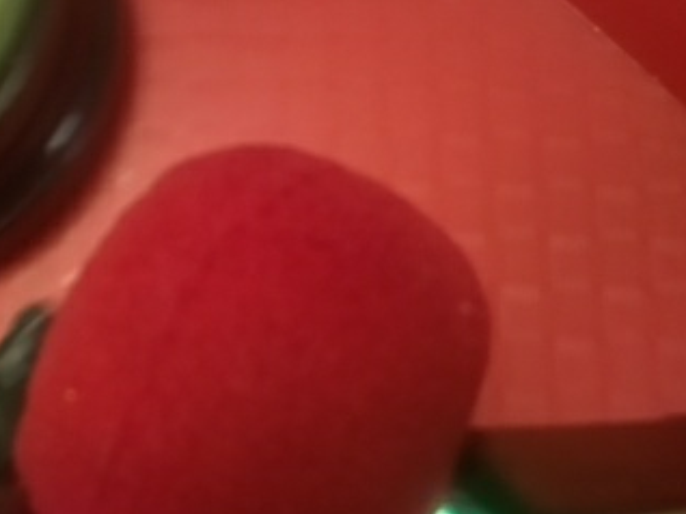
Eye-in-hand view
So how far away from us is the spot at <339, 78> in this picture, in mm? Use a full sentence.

The distance between the lens and the spot at <339, 78> is 120 millimetres.

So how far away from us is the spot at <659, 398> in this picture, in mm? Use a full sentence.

The distance between the lens and the spot at <659, 398> is 113 millimetres.

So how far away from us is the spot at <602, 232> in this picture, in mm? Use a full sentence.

The distance between the lens and the spot at <602, 232> is 118 millimetres.

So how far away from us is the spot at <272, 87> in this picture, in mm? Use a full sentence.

The distance between the lens and the spot at <272, 87> is 118 millimetres.

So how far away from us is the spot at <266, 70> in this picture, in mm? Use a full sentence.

The distance between the lens and the spot at <266, 70> is 119 millimetres.

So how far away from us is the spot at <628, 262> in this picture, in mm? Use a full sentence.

The distance between the lens and the spot at <628, 262> is 117 millimetres.

